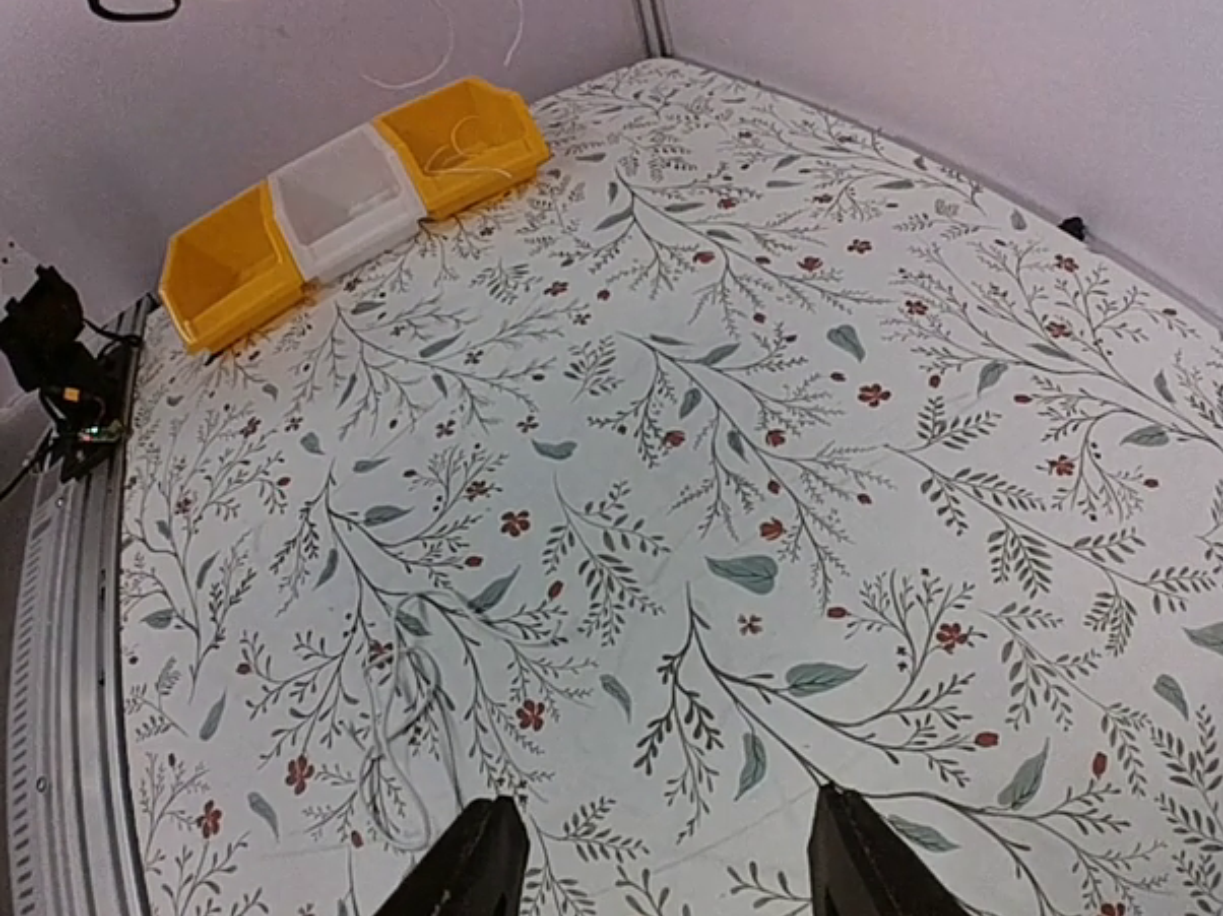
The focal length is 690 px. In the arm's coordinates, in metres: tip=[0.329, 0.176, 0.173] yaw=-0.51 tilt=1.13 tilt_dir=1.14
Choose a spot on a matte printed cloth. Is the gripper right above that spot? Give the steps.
Matte printed cloth: at (738, 468)
Where the gripper would land: (738, 897)
Offset right in the image: about 0.015 m
Offset up in the image: about 0.201 m
Image right, in the arm's axes = (cos(yaw), sin(yaw)) = (cos(-0.51), sin(-0.51)) = (0.873, -0.488)
Image up, in the arm's axes = (-sin(yaw), cos(yaw)) = (0.488, 0.873)
Move = offset right * image right + offset up * image up = 0.015 * (0.873, -0.488) + 0.201 * (0.488, 0.873) = (0.111, 0.168) m
New position = tip + move = (0.329, 0.176) + (0.111, 0.168) = (0.440, 0.344) m
Distance to move = sqrt(0.111^2 + 0.168^2) = 0.201 m
Lined up (within 0.02 m)? 0.201 >= 0.02, so no
